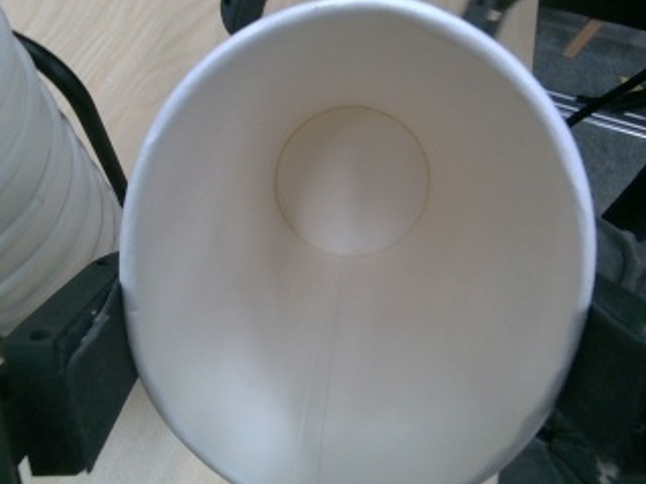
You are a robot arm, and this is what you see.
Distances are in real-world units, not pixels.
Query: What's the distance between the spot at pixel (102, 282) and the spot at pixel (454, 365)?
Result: 2.8 in
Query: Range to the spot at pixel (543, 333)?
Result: 3.1 in
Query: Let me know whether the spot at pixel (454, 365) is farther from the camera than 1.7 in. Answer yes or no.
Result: Yes
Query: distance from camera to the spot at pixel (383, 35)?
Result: 2.7 in
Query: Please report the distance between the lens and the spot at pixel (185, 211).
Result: 3.3 in
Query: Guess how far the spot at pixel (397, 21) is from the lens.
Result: 2.5 in
